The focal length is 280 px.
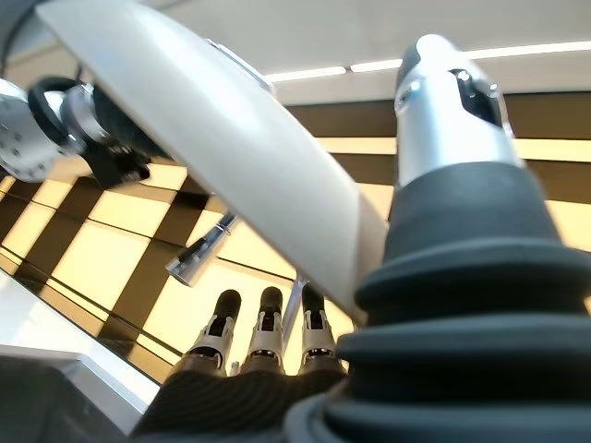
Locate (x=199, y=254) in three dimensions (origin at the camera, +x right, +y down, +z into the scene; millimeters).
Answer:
(-106, 35, 341)

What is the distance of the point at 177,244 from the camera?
799 mm

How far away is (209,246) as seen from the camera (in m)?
0.351

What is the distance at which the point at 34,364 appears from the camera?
486 millimetres

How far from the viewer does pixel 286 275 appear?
0.638 meters

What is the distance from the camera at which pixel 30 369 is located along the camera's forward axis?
0.479m

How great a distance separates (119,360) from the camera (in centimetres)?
61.3

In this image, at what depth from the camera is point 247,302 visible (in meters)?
0.647

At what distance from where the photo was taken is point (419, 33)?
52.6 cm

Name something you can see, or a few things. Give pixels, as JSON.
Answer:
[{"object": "plate", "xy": [232, 157]}]

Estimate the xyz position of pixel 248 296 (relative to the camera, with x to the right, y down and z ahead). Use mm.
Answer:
(-90, 166, 653)
